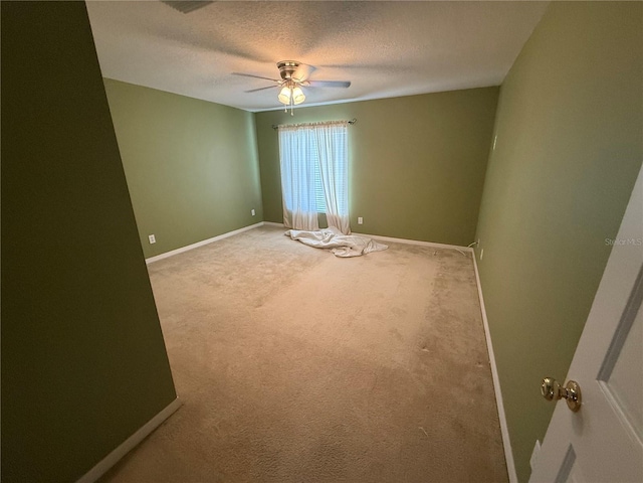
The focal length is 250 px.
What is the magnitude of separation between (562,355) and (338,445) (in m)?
1.04

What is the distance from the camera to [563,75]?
3.67 ft

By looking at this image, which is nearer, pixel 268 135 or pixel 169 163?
pixel 169 163

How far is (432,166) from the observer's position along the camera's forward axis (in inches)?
143

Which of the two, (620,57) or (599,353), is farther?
(620,57)

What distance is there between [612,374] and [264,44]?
2383 mm

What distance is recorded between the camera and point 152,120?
3266mm

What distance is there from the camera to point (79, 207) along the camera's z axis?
3.23ft

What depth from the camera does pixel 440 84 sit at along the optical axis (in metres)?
2.97

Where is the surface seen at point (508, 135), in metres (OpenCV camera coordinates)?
(1.57, -0.89, 2.13)

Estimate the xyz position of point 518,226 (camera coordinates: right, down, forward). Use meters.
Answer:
(1.19, -0.09, 1.52)

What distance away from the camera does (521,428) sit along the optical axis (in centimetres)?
108

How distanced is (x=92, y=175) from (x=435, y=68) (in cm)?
280

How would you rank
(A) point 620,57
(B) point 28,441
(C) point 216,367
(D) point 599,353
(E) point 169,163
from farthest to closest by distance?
(E) point 169,163 > (C) point 216,367 > (B) point 28,441 > (A) point 620,57 > (D) point 599,353

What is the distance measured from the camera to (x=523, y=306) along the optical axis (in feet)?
4.08

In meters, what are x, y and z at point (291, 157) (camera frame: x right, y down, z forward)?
(-0.53, -1.50, 4.54)

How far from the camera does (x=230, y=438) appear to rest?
1294 mm

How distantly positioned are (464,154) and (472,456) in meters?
3.36

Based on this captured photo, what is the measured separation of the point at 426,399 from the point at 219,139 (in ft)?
14.4

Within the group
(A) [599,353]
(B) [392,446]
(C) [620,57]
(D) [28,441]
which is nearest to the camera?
(A) [599,353]

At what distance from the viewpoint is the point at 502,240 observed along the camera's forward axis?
6.15 feet

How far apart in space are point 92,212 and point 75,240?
124 mm

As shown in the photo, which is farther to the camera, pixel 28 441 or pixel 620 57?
pixel 28 441
